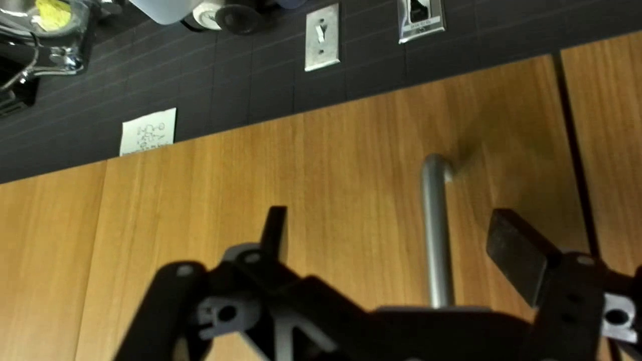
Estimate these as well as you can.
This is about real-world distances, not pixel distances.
The distance separating the point at column 113, row 247 and the point at column 40, row 109 is roughly 1082 mm.
Checking the point at column 24, row 294 against the point at column 470, row 198, the one with less depth is the point at column 470, row 198.
The distance between the lens and the point at column 442, row 265 is 140 mm.
The straight-line distance between the point at column 130, row 200 and the point at column 24, row 294 is 163 mm.
Looking at the point at column 130, row 200 and the point at column 40, row 109, the one further back is the point at column 40, row 109.
Of the two, the point at column 113, row 247 and the point at column 482, row 156, the one nearest the camera is the point at column 482, row 156.
